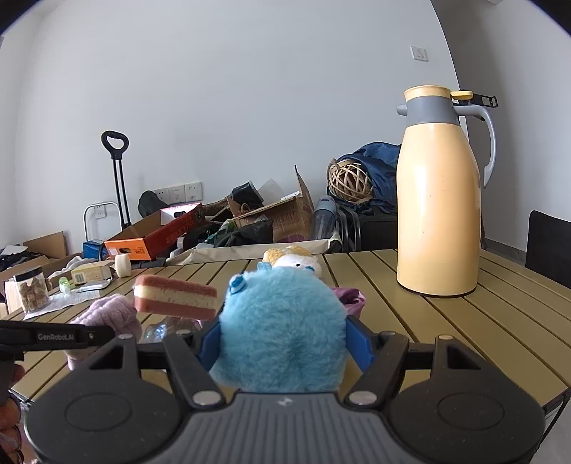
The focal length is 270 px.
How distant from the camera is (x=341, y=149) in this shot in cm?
111.4

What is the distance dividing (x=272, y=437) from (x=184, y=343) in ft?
0.174

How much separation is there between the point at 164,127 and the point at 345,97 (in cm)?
88.2

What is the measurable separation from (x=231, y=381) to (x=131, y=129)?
4.742ft

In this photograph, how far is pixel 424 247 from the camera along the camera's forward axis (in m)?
0.337

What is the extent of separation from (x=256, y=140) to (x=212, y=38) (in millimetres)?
652

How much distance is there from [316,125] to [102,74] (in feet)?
4.256

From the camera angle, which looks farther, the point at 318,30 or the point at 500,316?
the point at 318,30

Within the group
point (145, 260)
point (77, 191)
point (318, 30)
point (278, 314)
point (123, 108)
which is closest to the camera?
point (278, 314)

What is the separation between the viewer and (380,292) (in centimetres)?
38.8

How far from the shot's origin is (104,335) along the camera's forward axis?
7.08 inches

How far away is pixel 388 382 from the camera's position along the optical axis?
2.45 inches

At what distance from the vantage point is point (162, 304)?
0.206 metres

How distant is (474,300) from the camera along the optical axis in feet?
1.002

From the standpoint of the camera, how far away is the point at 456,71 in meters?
1.085

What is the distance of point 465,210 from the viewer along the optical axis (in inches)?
11.77

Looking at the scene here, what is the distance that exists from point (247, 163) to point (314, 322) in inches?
44.67

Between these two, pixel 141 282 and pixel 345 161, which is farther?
pixel 345 161

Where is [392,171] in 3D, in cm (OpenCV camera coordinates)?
(41.0, -33.6, 94.0)

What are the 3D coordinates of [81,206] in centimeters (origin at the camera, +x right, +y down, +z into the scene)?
(-118.5, -29.4, 117.6)

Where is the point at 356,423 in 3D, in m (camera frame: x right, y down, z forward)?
(0.015, 0.035, 0.047)

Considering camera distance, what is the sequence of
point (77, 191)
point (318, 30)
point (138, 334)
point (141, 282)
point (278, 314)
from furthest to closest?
point (77, 191), point (318, 30), point (138, 334), point (141, 282), point (278, 314)
